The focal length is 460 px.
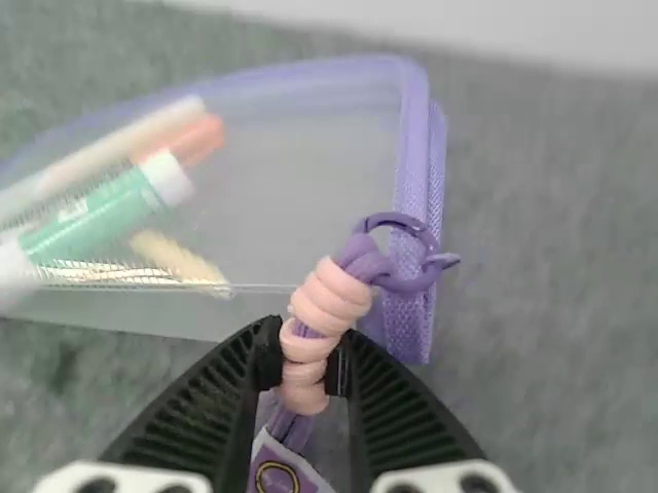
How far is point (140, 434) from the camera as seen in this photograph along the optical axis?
82mm

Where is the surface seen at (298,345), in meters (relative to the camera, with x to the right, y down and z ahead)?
(-0.010, 0.025, 0.115)

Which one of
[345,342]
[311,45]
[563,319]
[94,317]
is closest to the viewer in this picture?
[345,342]

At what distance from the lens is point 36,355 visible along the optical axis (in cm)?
18.6

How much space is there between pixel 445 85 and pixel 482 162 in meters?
0.094

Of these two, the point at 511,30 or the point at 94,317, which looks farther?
the point at 511,30

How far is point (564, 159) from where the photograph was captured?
0.344 metres

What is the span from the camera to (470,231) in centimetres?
27.9

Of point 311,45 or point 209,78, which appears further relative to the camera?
point 311,45

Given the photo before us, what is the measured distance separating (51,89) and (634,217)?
1.259 ft

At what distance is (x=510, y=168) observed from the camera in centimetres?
32.7

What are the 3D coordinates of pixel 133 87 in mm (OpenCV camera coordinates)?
(-134, -104, 304)

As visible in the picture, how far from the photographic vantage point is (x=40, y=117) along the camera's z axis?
0.269 meters

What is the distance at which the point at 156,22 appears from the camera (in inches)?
14.18

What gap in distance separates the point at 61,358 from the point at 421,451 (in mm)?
164

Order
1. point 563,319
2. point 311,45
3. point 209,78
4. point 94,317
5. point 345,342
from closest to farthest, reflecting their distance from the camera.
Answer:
point 345,342 → point 94,317 → point 563,319 → point 209,78 → point 311,45

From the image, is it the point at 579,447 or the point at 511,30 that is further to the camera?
the point at 511,30

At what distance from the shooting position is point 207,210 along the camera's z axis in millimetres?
245

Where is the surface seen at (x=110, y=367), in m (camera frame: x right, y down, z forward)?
(-0.093, 0.049, 0.189)

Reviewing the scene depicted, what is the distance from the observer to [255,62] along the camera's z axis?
35.0cm

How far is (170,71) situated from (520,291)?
270 mm

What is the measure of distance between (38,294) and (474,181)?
0.835ft

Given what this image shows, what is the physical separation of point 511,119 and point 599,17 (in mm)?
145
